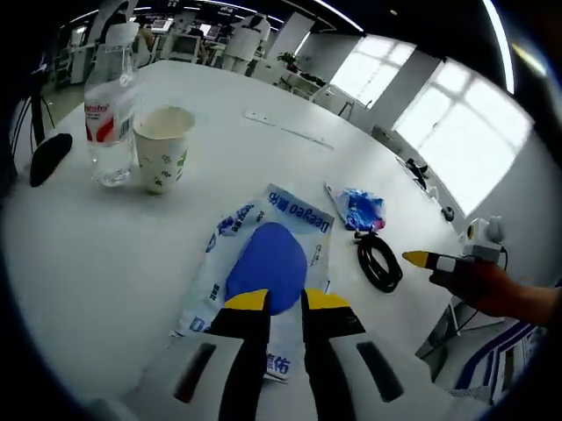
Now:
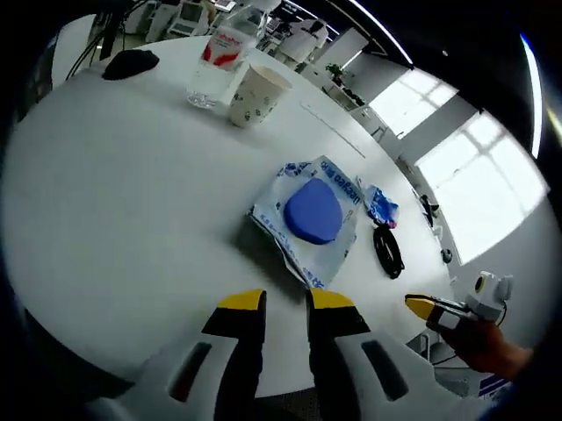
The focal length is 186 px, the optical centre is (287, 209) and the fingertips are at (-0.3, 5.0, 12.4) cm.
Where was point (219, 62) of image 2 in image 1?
[101, 138]
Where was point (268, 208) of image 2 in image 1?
[201, 306]
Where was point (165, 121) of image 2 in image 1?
[83, 222]
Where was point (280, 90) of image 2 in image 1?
[177, 141]
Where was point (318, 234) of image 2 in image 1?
[276, 301]
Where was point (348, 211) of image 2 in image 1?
[314, 248]
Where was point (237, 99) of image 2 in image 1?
[140, 166]
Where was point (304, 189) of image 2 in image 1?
[250, 245]
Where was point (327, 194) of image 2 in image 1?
[284, 236]
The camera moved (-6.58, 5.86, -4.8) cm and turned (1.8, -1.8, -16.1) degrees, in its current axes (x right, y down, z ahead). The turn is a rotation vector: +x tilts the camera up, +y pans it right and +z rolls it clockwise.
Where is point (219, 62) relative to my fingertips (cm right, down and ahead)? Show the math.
Match in image 1: (101, 138)
Lens distortion: too large to triangulate
Depth ≈ 15.0 cm
Right of the camera ≈ -7.7 cm
Down from the camera ≈ -16.6 cm
From the fingertips = (right, down, depth) - fingertips = (-7.7, -16.6, 15.0) - (-0.3, 5.0, 12.4) = (-7.4, -21.6, 2.6) cm
Would the fingertips close on that exact spot? no
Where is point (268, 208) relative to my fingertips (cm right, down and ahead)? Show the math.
Match in image 1: (201, 306)
Lens distortion: too large to triangulate
Depth ≈ 16.5 cm
Right of the camera = (x - centre x) × depth / focal length = (268 - 287) × 16.5 / 186 = -1.7 cm
Down from the camera = (y - centre y) × depth / focal length = (208 - 209) × 16.5 / 186 = -0.1 cm
From the fingertips = (right, down, depth) - fingertips = (-1.7, -0.1, 16.5) - (-0.3, 5.0, 12.4) = (-1.4, -5.1, 4.1) cm
Would the fingertips close on that exact spot? no
